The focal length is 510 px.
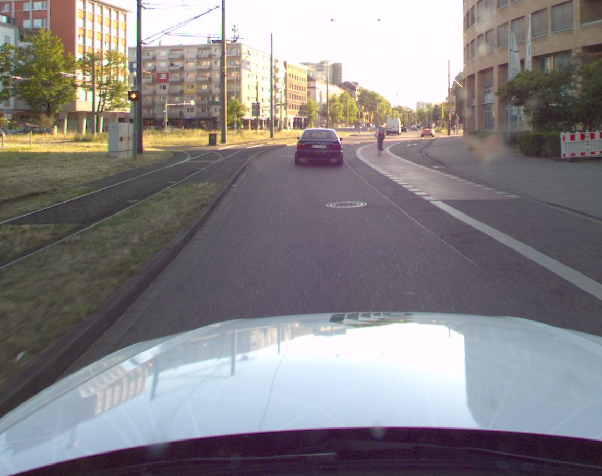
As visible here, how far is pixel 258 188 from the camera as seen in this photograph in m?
12.1

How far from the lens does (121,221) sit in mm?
7888

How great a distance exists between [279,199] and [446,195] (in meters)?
3.40

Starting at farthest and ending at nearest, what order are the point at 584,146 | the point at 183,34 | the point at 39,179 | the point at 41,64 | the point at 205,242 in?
the point at 41,64, the point at 183,34, the point at 584,146, the point at 39,179, the point at 205,242

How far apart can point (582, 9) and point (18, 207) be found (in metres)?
35.5

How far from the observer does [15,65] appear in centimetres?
6866

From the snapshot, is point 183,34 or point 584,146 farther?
point 183,34

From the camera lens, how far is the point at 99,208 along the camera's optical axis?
952 cm

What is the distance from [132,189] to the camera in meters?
12.0

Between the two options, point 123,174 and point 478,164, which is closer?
point 123,174

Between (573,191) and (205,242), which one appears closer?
(205,242)

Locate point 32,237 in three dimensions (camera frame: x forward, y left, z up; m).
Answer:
(7.20, 3.40, 0.07)

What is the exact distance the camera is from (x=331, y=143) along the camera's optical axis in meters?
17.9

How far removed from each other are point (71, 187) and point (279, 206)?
5721mm

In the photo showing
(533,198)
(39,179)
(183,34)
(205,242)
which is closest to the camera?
(205,242)

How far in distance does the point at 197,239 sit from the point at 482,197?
5839 mm

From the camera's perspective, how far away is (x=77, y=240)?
280 inches

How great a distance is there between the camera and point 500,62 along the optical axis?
4121 centimetres

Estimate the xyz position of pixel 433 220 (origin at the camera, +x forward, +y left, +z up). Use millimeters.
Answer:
(7673, -2052, 252)

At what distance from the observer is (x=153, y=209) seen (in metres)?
8.91

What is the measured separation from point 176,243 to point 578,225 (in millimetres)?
5476

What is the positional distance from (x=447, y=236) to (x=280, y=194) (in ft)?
16.3

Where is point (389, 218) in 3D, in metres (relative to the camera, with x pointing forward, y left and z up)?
(7.89, -1.41, 0.29)
